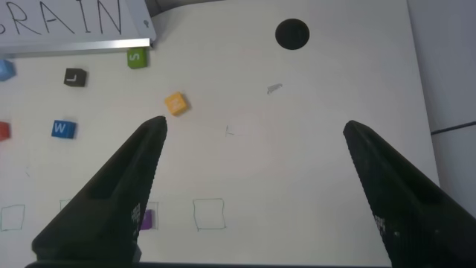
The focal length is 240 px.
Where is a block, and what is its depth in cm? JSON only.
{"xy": [75, 75], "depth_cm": 42.5}
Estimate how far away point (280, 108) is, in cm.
40.5
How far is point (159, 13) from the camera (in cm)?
45.4
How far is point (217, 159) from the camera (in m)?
0.401
